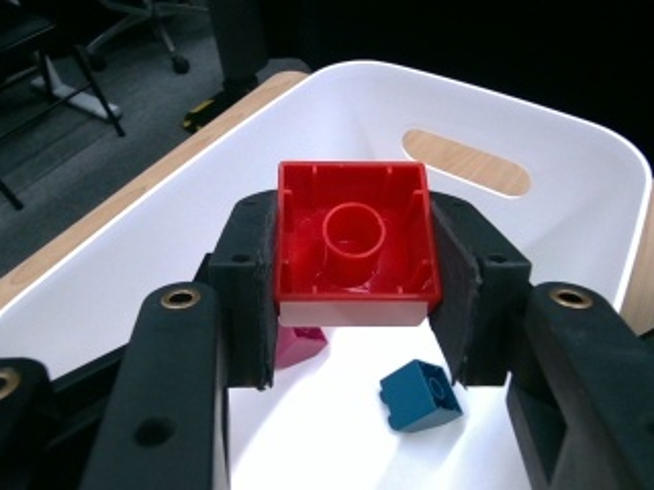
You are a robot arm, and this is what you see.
Q: Tell me how far into the scene pixel 62,211 sits, measured from the camera. Answer in centimeters. Format: JSON
A: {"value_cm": 139.4}
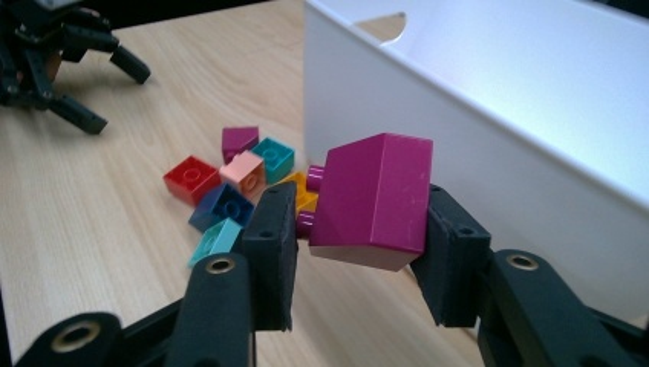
Q: Tell me how far into the scene the magenta brick at 374,201 sits, measured from the camera. Answer in centimeters. Format: JSON
A: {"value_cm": 8.4}
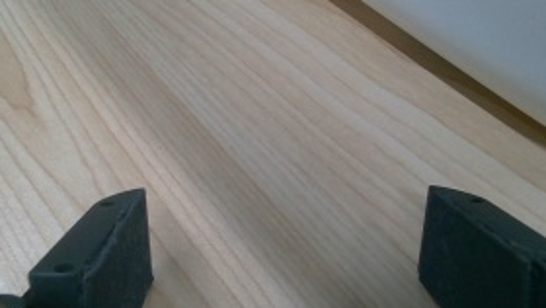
Q: Tell me how far into the scene the bin wall at 523,39 sits, measured from the camera. Answer in centimeters. Format: JSON
A: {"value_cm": 11.2}
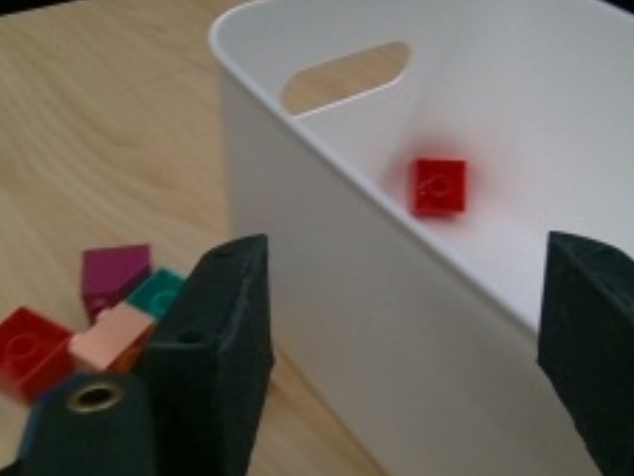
Q: Tell me how far into the scene the red brick at 440,184 sits, measured from the camera. Answer in centimeters. Format: JSON
A: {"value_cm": 36.6}
